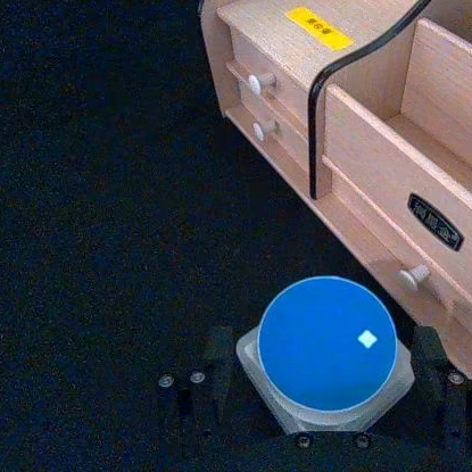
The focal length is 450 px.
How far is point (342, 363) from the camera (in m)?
0.165
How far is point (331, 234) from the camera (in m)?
0.267
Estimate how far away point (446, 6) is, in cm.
22.7
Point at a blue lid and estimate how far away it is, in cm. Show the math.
Position in the image: (329, 341)
Endpoints: (278, 295), (376, 392)
Span in the image = sqrt((376 - 278)**2 + (392 - 295)**2) = 138 px
True span ~ 5.2 cm
Distance = focal length * true span / span in the image = 450 * 5.2 / 138 = 17.0 cm
